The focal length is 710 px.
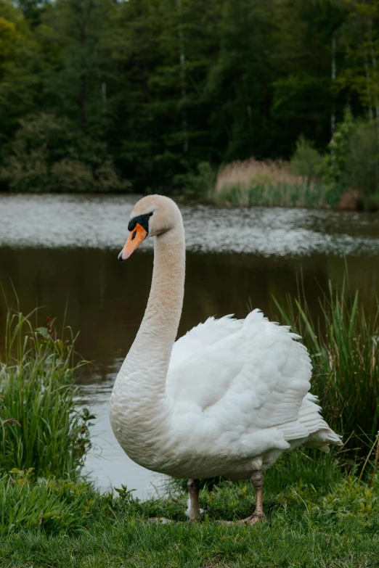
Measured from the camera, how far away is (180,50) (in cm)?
4762

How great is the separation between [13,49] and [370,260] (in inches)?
1830

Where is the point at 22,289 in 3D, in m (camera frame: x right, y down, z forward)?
(-2.74, 0.08, 11.73)

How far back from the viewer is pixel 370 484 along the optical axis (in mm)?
4152

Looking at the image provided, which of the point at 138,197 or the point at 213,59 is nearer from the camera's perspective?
the point at 138,197

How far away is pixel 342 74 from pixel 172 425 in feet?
124

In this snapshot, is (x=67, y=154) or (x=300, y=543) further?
(x=67, y=154)

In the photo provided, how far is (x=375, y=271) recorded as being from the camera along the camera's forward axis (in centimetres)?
1386

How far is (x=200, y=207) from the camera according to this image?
28906 millimetres

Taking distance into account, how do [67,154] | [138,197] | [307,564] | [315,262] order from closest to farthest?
[307,564] → [315,262] → [138,197] → [67,154]

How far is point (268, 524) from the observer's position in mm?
3299

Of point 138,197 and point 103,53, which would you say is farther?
point 103,53

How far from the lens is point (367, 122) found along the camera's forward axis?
109 feet

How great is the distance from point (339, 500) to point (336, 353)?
169 cm

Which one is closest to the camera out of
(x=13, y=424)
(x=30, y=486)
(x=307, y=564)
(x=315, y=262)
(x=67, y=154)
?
(x=307, y=564)

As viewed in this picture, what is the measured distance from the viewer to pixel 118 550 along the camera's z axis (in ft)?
9.68

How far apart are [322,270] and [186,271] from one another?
105 inches

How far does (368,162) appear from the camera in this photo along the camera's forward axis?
2673 cm

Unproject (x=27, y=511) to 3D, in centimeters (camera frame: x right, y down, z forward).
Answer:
(-73, 103, 322)

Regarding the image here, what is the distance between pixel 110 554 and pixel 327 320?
2.92 m

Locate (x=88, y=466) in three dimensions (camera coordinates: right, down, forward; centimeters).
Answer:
(-71, 129, 504)

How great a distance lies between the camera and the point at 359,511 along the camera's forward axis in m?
3.37

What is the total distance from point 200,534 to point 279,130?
147 ft
